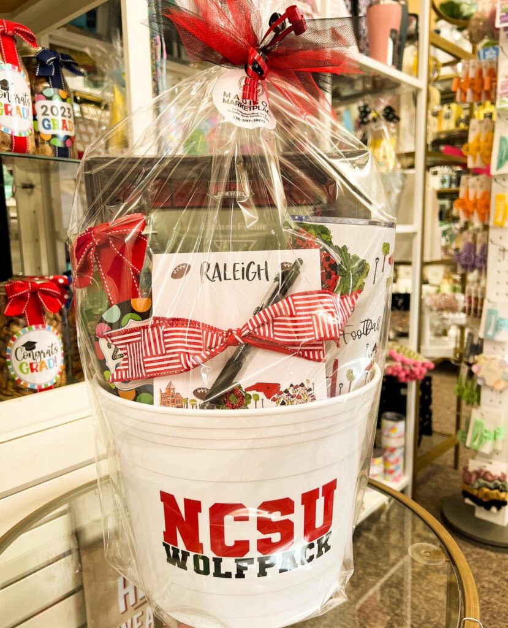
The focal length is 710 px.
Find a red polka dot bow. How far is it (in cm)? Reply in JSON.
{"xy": [111, 257], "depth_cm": 54.7}
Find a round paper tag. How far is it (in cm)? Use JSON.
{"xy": [240, 105], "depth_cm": 58.0}
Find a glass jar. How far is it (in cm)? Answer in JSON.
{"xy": [50, 111], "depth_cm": 85.5}
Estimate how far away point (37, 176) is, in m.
0.949
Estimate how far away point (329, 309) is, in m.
0.527
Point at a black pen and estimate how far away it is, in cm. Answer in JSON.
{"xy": [245, 349], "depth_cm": 52.2}
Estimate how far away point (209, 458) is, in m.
0.523
